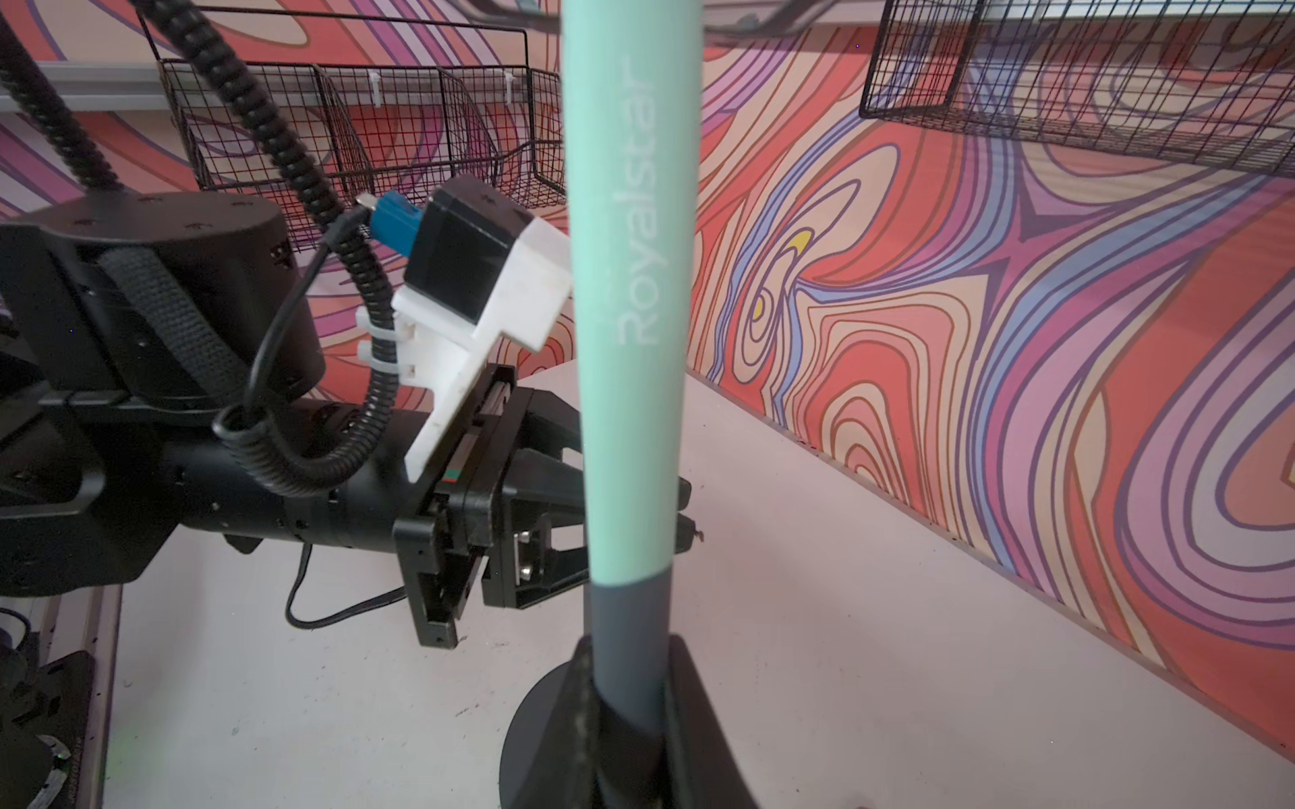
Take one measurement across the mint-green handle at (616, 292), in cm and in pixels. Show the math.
Actual size ≈ 1.2 cm
Edge pixels: (574, 292), (689, 292)
Apparent size = 689 - 574 = 115 px
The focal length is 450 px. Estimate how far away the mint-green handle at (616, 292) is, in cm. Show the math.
Depth = focal length * actual size / apparent size = 450 * 1.2 / 115 = 4.7 cm
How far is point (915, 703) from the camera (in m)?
0.380
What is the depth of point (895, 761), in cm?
34.7
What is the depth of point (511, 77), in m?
0.565
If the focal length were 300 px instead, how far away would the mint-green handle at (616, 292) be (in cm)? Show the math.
Depth = focal length * actual size / apparent size = 300 * 1.2 / 115 = 3.1 cm
